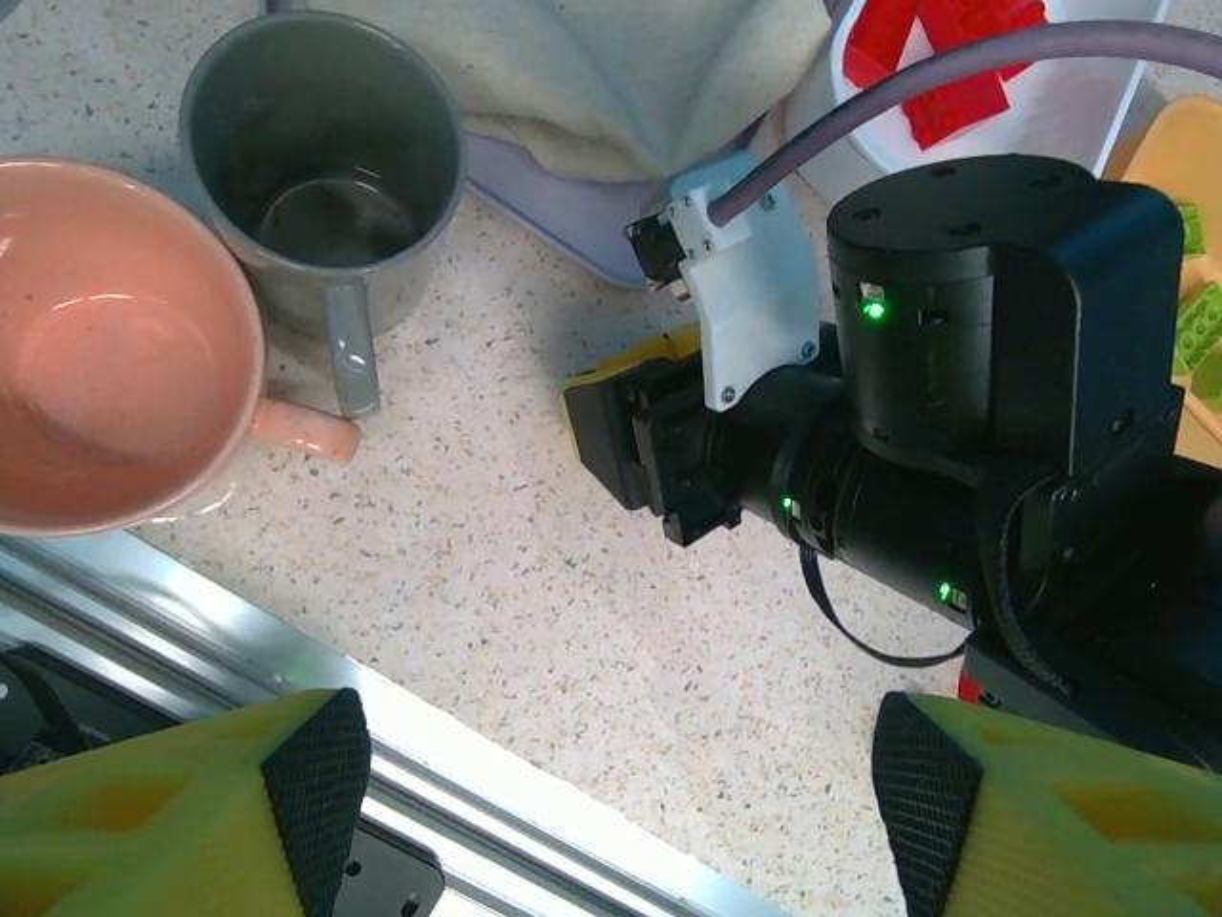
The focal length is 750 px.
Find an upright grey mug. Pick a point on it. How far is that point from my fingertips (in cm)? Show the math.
Where the fingertips would meet: pixel (620, 730), depth ≈ 9.3 cm
Upright grey mug: pixel (327, 163), depth ≈ 30.7 cm
Ahead = object depth − fingertip depth = 30.7 − 9.3 = 21.4 cm
Right of the fingertips ≈ -11.9 cm
Down from the fingertips ≈ -15.6 cm
Total distance = √(ahead² + right² + down²) = √(21.4² + (-11.9)² + (-15.6)²) = 29.0 cm
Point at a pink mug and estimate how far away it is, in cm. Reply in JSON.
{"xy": [104, 346], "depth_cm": 28.5}
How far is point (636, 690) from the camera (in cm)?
35.8
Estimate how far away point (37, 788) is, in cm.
6.5
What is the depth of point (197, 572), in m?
0.304
